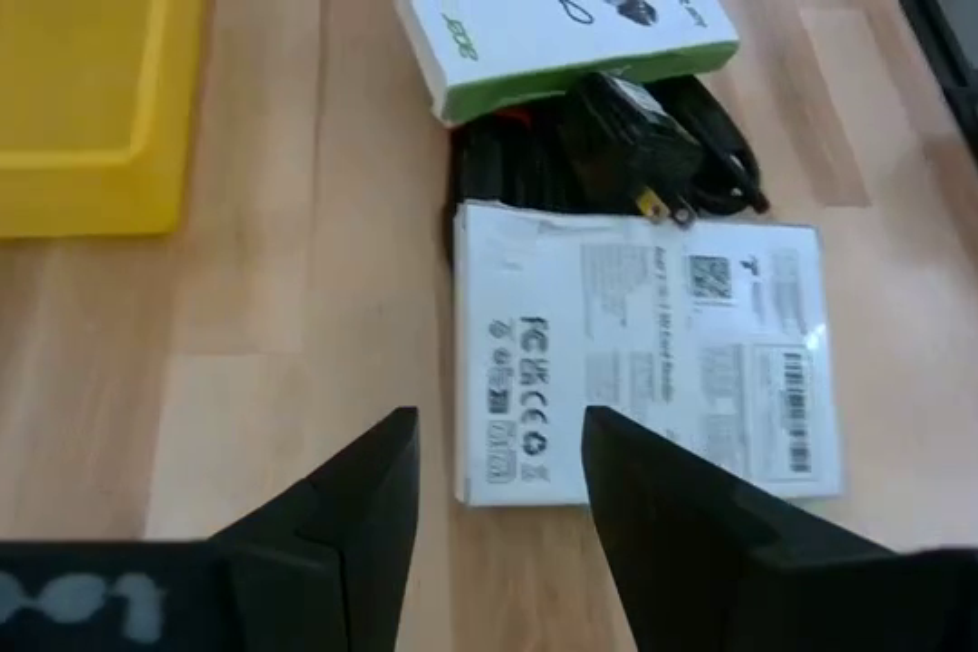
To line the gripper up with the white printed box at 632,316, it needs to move 1.7 inches right.
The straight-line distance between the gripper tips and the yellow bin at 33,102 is 8.9 inches.
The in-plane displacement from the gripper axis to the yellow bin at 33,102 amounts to 6.6 inches left and 2.4 inches up.
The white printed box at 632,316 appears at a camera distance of 6.8 inches.
